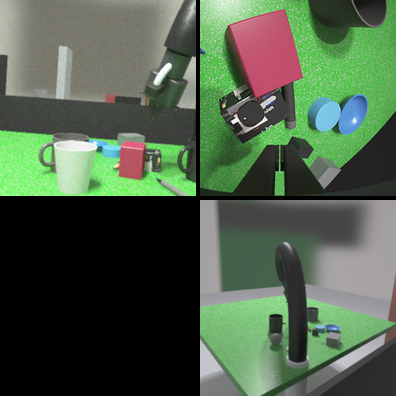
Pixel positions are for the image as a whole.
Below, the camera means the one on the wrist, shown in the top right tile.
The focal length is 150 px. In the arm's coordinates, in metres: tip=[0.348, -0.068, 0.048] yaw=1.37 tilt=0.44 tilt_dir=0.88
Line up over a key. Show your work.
Key: at (253, 111)
Going straight down, the gripper lands at: (255, 111)
Error right in the image ≈ -0.003 m
Error up in the image ≈ -0.001 m
Image right, in the arm's axes = (cos(yaw), sin(yaw)) = (cos(1.37), sin(1.37)) = (0.199, 0.980)
Image up, in the arm's axes = (-sin(yaw), cos(yaw)) = (-0.980, 0.199)
Move = error right * image right + error up * image up = -0.003 * (0.199, 0.980) + (-0.001) * (-0.980, 0.199) = (0.000, -0.003) m
Goal = tip + move = (0.348, -0.068) + (0.000, -0.003) = (0.348, -0.071) m
Distance to move = sqrt(0.000^2 + (-0.003)^2) = 0.003 m
Lined up already (within 0.02 m)? 0.003 < 0.02, so yes
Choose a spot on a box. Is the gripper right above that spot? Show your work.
Box: at (243, 97)
Going straight down, the gripper lands at: (255, 111)
Error right in the image ≈ -0.011 m
Error up in the image ≈ 0.013 m
Image right, in the arm's axes = (cos(yaw), sin(yaw)) = (cos(1.37), sin(1.37)) = (0.199, 0.980)
Image up, in the arm's axes = (-sin(yaw), cos(yaw)) = (-0.980, 0.199)
Move = error right * image right + error up * image up = -0.011 * (0.199, 0.980) + 0.013 * (-0.980, 0.199) = (-0.015, -0.008) m
Goal = tip + move = (0.348, -0.068) + (-0.015, -0.008) = (0.333, -0.076) m
Distance to move = sqrt((-0.015)^2 + (-0.008)^2) = 0.017 m
Lined up (within 0.02 m)? 0.017 < 0.02, so yes
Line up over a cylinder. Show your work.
Cylinder: at (324, 114)
Going straight down, the gripper lands at: (255, 111)
Error right in the image ≈ 0.115 m
Error up in the image ≈ -0.038 m
Image right, in the arm's axes = (cos(yaw), sin(yaw)) = (cos(1.37), sin(1.37)) = (0.199, 0.980)
Image up, in the arm's axes = (-sin(yaw), cos(yaw)) = (-0.980, 0.199)
Move = error right * image right + error up * image up = 0.115 * (0.199, 0.980) + (-0.038) * (-0.980, 0.199) = (0.060, 0.105) m
Goal = tip + move = (0.348, -0.068) + (0.060, 0.105) = (0.408, 0.037) m
Distance to move = sqrt(0.060^2 + 0.105^2) = 0.121 m
Lined up already (within 0.02 m)? 0.121 >= 0.02, so no
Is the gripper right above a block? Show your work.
Block: at (264, 51)
Going straight down, the gripper lands at: (255, 111)
Error right in the image ≈ 0.006 m
Error up in the image ≈ 0.061 m
Image right, in the arm's axes = (cos(yaw), sin(yaw)) = (cos(1.37), sin(1.37)) = (0.199, 0.980)
Image up, in the arm's axes = (-sin(yaw), cos(yaw)) = (-0.980, 0.199)
Move = error right * image right + error up * image up = 0.006 * (0.199, 0.980) + 0.061 * (-0.980, 0.199) = (-0.059, 0.018) m
Goal = tip + move = (0.348, -0.068) + (-0.059, 0.018) = (0.289, -0.050) m
Distance to move = sqrt((-0.059)^2 + 0.018^2) = 0.062 m
Lined up (within 0.02 m)? 0.062 >= 0.02, so no
